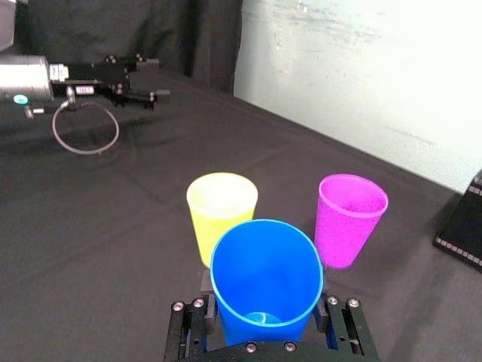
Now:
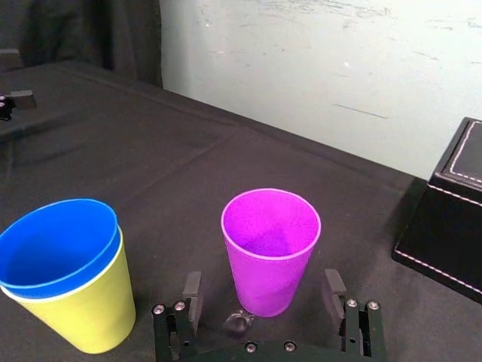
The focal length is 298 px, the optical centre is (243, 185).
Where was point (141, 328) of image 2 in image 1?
hidden
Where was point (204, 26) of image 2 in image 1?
[274, 48]
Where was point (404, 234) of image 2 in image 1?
[445, 226]
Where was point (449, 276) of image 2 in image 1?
[478, 262]
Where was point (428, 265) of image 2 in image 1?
[462, 253]
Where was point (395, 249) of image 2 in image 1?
[436, 238]
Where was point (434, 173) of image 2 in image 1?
[474, 180]
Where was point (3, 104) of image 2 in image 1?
[153, 98]
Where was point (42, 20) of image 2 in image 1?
[146, 35]
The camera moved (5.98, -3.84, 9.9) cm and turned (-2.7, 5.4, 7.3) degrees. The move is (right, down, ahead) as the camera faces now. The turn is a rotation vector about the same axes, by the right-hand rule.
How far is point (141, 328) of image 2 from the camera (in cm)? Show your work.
Same point in image 1: hidden, so can't triangulate
Depth by eye: about 21.6 cm
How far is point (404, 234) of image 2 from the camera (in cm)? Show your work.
Same point in image 1: (445, 226)
Lens distortion: small
Without the rotation = (445, 226) rotated by (2.7, -5.4, -7.3) degrees = (408, 187)
Disparity in y = 187 - 234 = -47 px
Pixels from centre = 187 - 185 = 2 px
Depth = (focal length * move down - pixels from centre * move ahead) / disparity = (298 * (-3.84) - 2 * 9.9) / (-47) = (-1144.32 - 19.8) / (-47) = -1164.12 / (-47) = 24.8 cm
